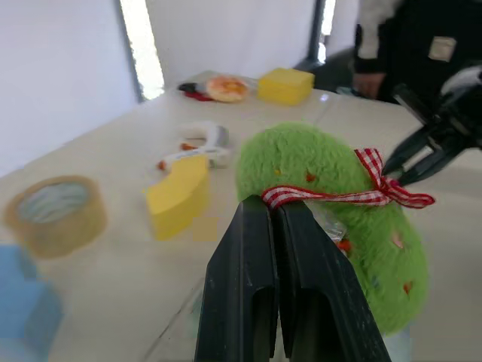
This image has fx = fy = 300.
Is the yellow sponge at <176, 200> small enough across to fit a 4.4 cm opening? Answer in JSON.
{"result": false}
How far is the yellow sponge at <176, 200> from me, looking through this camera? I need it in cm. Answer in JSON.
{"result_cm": 35.8}
